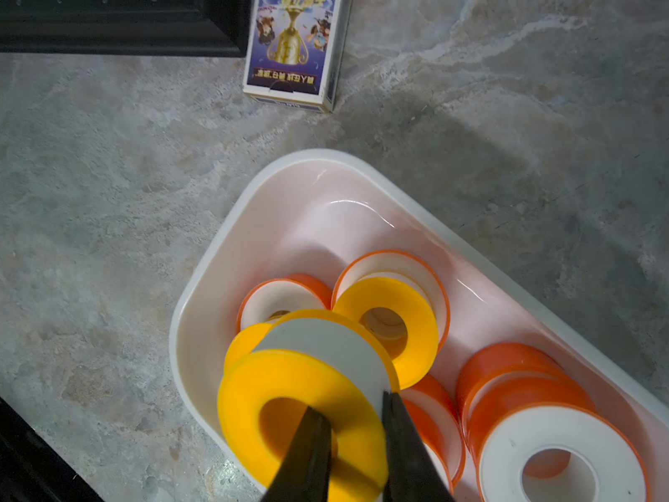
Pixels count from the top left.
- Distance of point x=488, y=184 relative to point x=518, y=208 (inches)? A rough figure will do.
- Roughly 1 inch.
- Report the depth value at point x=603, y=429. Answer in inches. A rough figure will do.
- Depth: 5 inches.
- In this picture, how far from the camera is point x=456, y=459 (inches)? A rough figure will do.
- Around 6 inches.
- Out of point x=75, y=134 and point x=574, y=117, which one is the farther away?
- Point x=75, y=134 is the more distant one.
